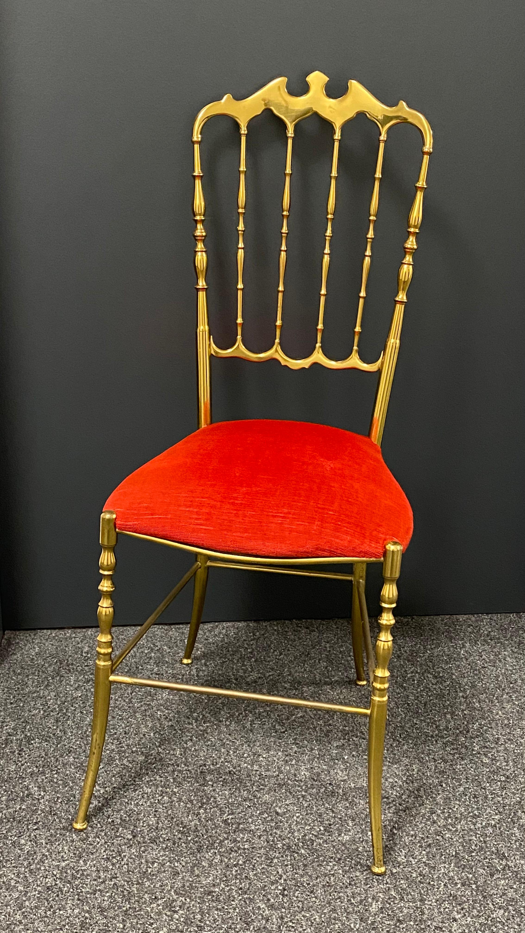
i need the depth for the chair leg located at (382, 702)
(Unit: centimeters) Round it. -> 145 cm.
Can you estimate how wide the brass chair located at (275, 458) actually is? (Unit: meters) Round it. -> 0.34 m.
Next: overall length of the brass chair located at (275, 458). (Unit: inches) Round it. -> 41 in.
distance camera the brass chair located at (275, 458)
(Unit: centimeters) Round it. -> 153 cm.
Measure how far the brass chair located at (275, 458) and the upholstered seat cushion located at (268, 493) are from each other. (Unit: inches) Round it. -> 4 in.
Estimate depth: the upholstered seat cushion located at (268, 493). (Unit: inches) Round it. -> 57 in.
